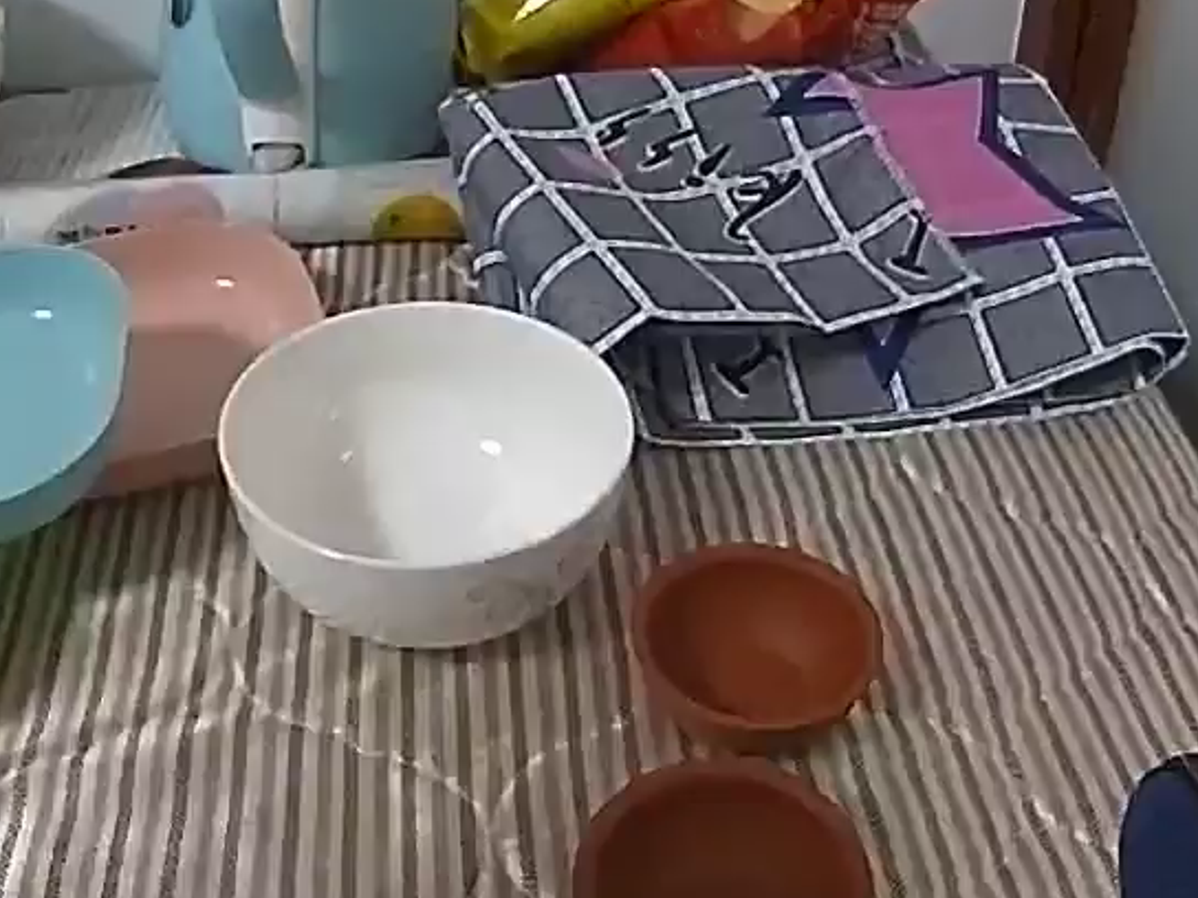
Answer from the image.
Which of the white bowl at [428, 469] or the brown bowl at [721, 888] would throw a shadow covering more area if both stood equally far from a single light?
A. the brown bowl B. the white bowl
B
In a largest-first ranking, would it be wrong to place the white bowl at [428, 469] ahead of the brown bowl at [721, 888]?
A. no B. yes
A
